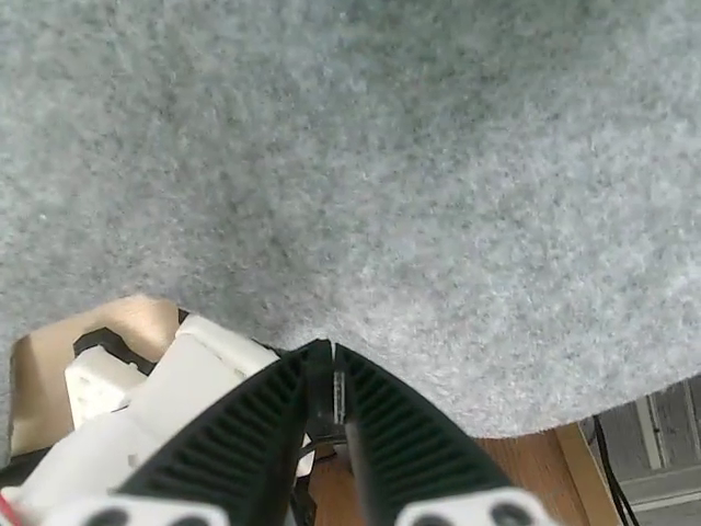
**Give me the depth of point <380, 227>. Roughly is fine.**
about 184 mm

**how far between point <197, 356> and point <559, 196>
Roughly is fine.**
about 156 mm

**How far off is point <418, 199> from whoever took this picture? Roughly is fine.**
about 178 mm

**how far away is point <369, 168> from point <418, 199>
Roughly is fine.**
about 21 mm

**What's the additional depth of point <197, 356> compared with point <369, 168>? Roughly is fine.**
about 34 mm

